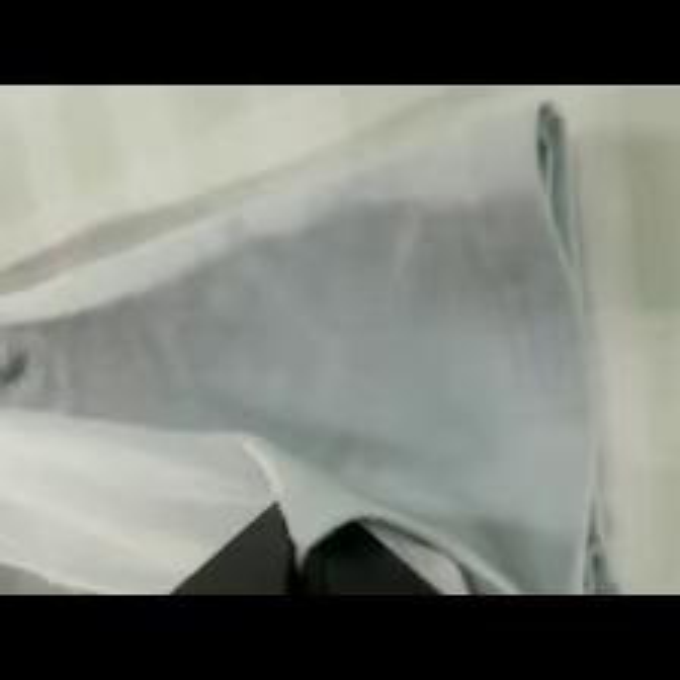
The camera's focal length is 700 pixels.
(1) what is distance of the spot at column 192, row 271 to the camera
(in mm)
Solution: approximately 283 mm
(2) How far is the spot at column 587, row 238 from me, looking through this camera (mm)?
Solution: approximately 185 mm
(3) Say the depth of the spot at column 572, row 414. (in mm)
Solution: approximately 202 mm
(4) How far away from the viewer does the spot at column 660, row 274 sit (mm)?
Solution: approximately 176 mm
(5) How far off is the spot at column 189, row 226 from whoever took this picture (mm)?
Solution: approximately 283 mm
